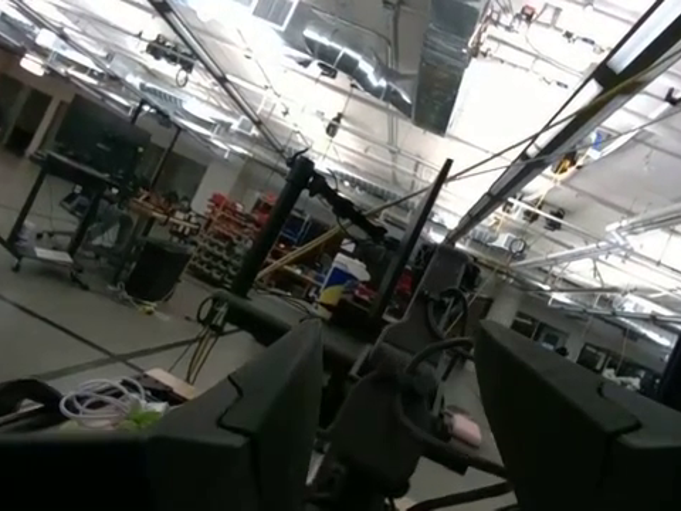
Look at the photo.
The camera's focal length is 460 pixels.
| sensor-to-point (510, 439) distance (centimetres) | 8 |
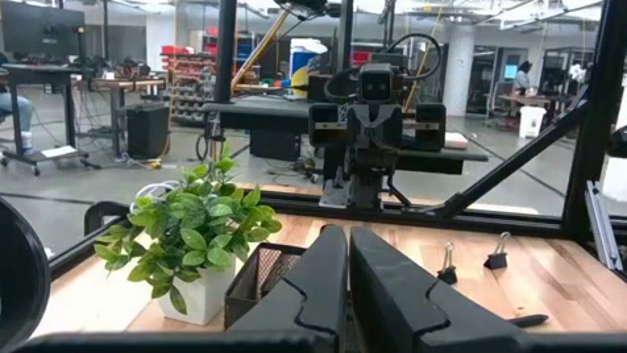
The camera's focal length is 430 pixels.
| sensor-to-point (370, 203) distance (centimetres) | 82 |
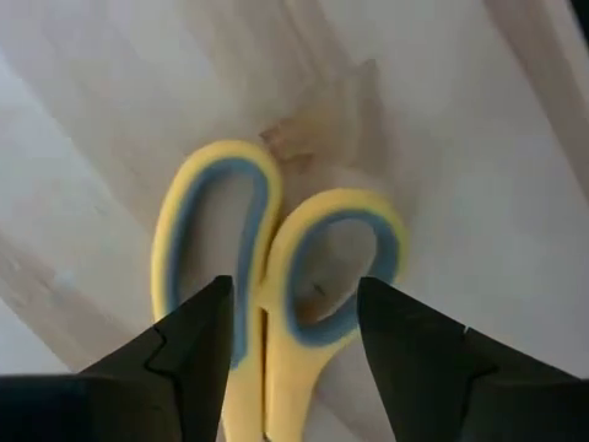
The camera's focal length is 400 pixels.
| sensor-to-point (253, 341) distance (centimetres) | 14 |
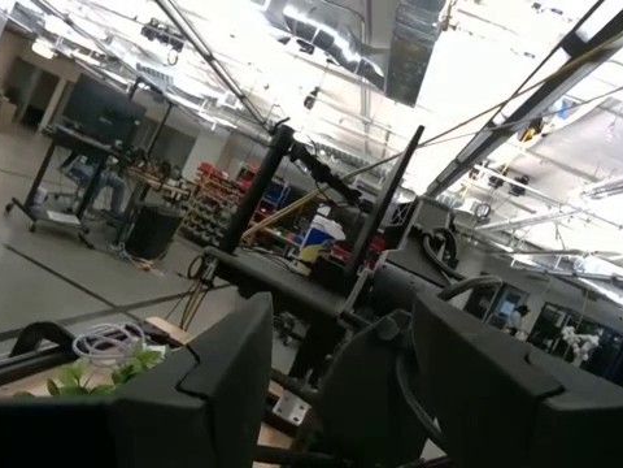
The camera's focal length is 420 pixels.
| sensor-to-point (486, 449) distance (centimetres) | 7 |
